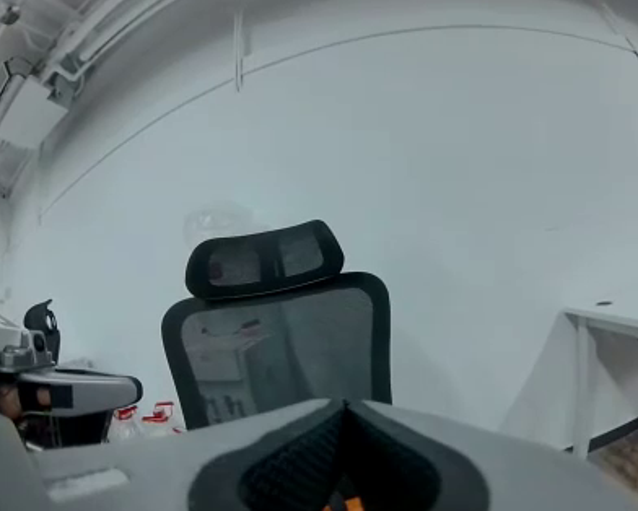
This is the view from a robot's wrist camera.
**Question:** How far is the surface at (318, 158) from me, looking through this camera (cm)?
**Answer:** 100.6

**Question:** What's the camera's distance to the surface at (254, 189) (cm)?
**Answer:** 107.2

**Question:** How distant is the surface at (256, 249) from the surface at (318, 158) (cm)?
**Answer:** 56.8

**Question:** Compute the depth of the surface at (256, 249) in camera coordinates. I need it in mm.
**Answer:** 621

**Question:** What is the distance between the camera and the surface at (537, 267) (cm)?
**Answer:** 73.1

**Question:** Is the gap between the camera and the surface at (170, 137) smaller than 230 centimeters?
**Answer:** yep

